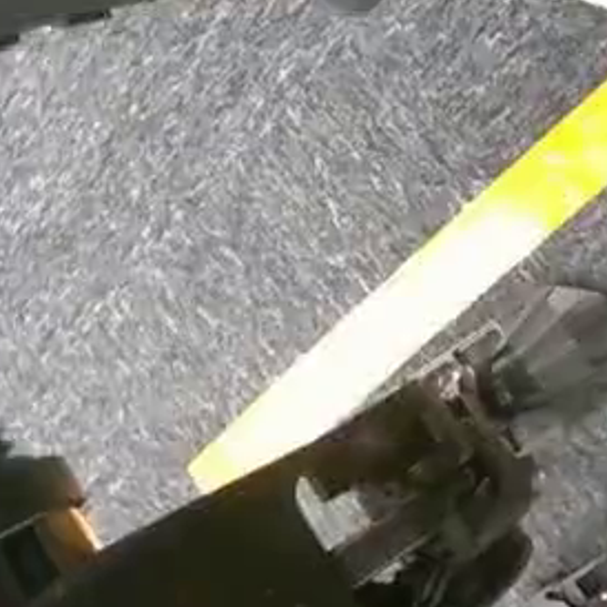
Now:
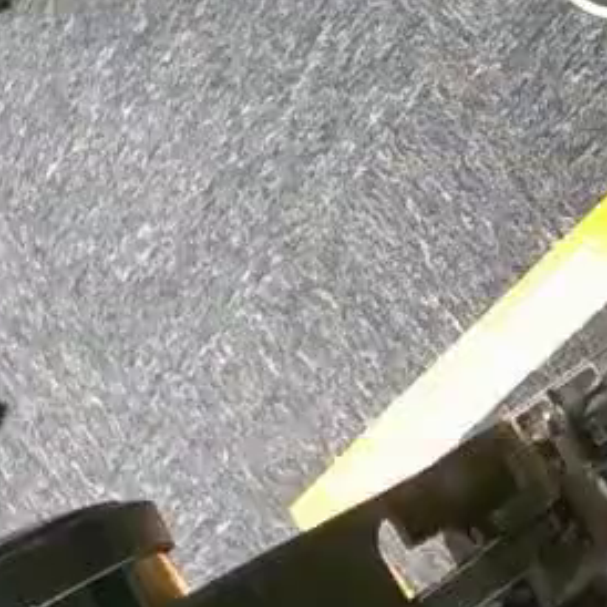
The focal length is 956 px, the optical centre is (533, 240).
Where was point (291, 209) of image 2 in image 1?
[195, 164]
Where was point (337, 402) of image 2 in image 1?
[238, 360]
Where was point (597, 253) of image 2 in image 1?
[506, 217]
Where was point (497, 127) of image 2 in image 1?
[410, 88]
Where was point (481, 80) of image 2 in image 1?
[395, 40]
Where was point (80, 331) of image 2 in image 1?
out of view
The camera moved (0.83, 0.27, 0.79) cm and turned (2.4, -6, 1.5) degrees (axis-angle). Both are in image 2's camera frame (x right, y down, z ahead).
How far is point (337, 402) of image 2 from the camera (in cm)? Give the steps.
In image 1: (238, 360)
Lens distortion: small
Without the rotation = (238, 360) rotated by (-2.4, 6, -1.5) degrees = (347, 404)
Disparity in x = 347 − 337 = 10 px
Pixels from centre = 347 − 533 = -186 px
Depth = (focal length × move right − pixels from centre × move ahead) ÷ disparity = (956 × 0.83 − (-186) × 0.79) ÷ 10 = (793.48 − (-146.94)) ÷ 10 = 940.42 ÷ 10 = 94.0 cm
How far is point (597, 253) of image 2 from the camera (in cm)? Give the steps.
In image 1: (506, 217)
Lens distortion: small
Without the rotation = (506, 217) rotated by (-2.4, 6, -1.5) degrees = (606, 256)
Disparity in x = 606 − 597 = 9 px, too small to triangulate
Estimated depth ≈ 79.7 cm
